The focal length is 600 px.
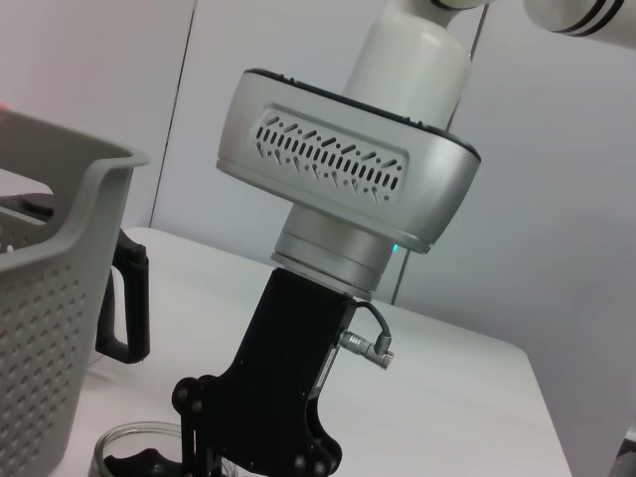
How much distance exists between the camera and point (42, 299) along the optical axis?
27.7cm

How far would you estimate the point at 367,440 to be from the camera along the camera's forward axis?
0.488 m

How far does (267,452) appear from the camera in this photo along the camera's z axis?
0.935 feet

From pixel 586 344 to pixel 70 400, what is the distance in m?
0.715

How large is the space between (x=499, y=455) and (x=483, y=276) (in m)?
0.360

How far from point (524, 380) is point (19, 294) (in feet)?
1.987

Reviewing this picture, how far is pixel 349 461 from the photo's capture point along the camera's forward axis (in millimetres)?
452

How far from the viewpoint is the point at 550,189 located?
0.813m

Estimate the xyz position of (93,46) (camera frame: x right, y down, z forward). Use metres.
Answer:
(-0.244, -0.220, 0.686)

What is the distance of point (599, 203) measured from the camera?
805 mm

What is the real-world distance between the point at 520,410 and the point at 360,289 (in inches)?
16.91

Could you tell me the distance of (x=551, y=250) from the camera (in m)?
0.825

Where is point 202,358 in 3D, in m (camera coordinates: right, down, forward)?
(-0.099, 0.105, 0.548)

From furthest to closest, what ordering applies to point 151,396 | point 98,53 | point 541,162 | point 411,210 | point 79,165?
1. point 541,162
2. point 98,53
3. point 151,396
4. point 79,165
5. point 411,210

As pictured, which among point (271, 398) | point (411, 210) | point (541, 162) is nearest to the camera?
point (411, 210)

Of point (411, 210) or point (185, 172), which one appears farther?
point (185, 172)

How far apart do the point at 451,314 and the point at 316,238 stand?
0.634 metres

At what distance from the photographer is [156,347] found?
54.6cm

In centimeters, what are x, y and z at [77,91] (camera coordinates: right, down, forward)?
(-26.2, -16.8, 68.2)

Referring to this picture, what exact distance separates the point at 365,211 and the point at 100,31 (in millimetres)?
555

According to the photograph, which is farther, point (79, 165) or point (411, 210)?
point (79, 165)

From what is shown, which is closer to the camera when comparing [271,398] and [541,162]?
[271,398]

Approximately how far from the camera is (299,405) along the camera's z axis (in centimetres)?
28.0
